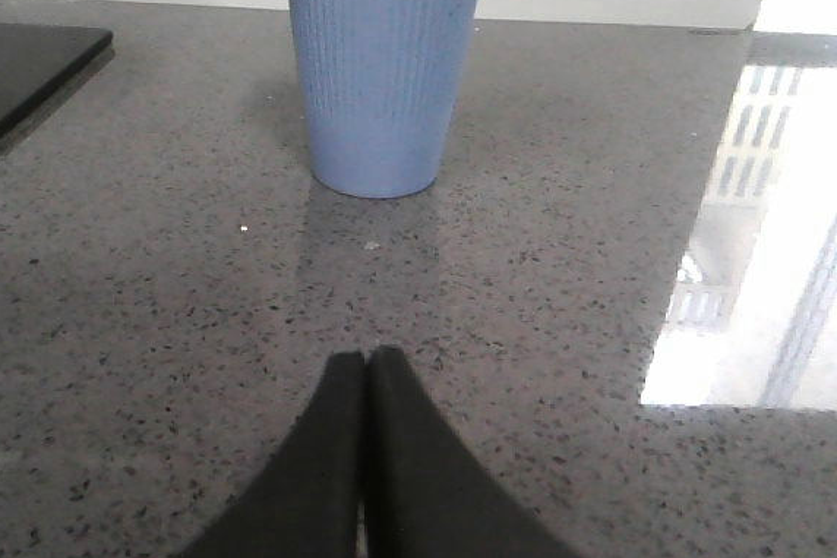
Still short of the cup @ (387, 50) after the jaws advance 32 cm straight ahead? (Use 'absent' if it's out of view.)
no
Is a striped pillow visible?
no
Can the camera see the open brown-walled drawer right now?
no
